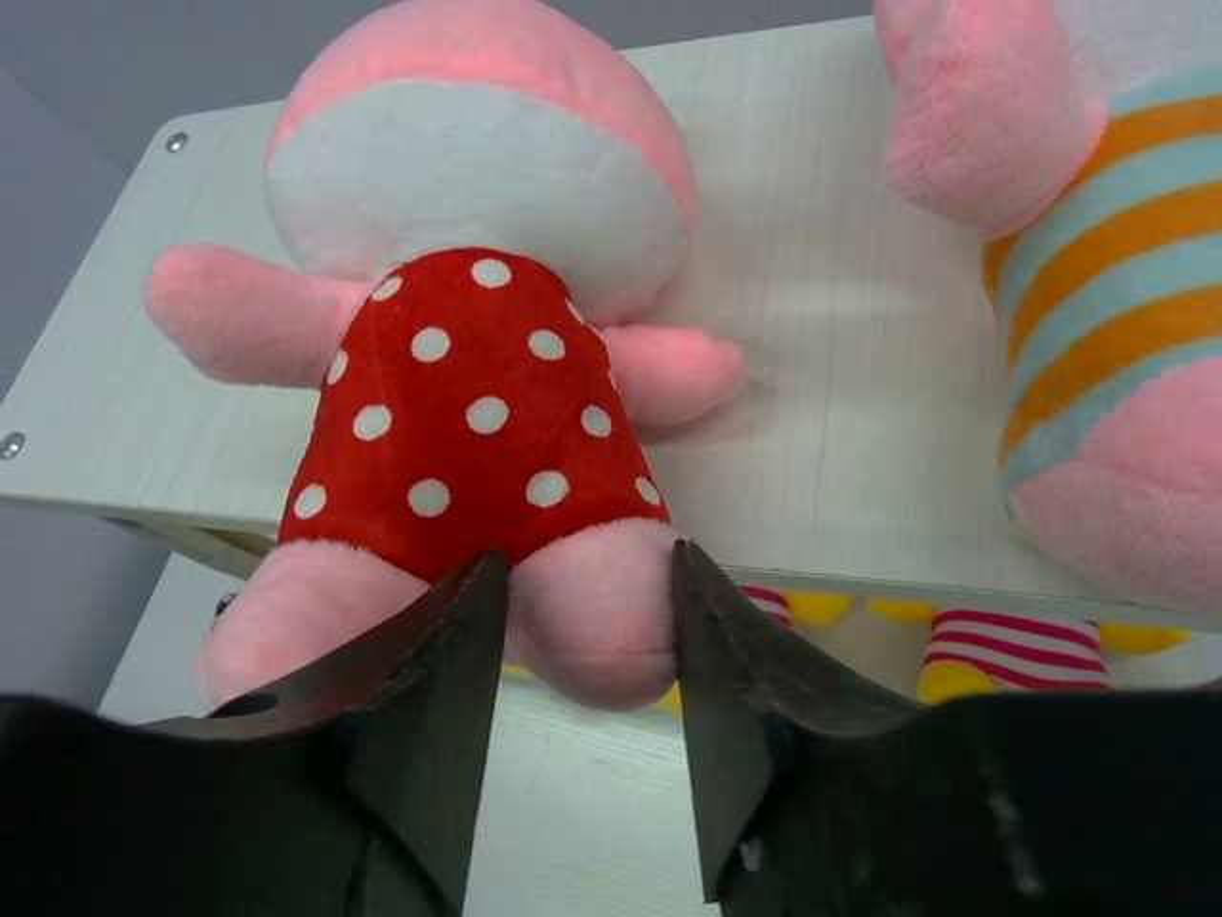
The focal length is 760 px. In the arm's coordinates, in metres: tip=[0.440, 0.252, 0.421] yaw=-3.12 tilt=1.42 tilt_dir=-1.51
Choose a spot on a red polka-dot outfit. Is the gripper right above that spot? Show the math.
Red polka-dot outfit: pixel (472, 430)
Spot straight below the gripper: (588, 561)
Error right in the picture ~ -0.016 m
Error up in the picture ~ 0.020 m
Picture right, in the arm's axes = (cos(yaw), sin(yaw)) = (cos(-3.12), sin(-3.12)) = (-1.000, -0.022)
Picture up, in the arm's axes = (-sin(yaw), cos(yaw)) = (0.022, -1.000)
Move = error right * picture right + error up * picture up = -0.016 * (-1.000, -0.022) + 0.020 * (0.022, -1.000) = (0.016, -0.020) m
New position = tip + move = (0.440, 0.252) + (0.016, -0.020) = (0.456, 0.232) m
Length of the move = sqrt(0.016**2 + (-0.020)**2) = 0.026 m
Lined up (within 0.02 m)? 0.026 >= 0.02, so no
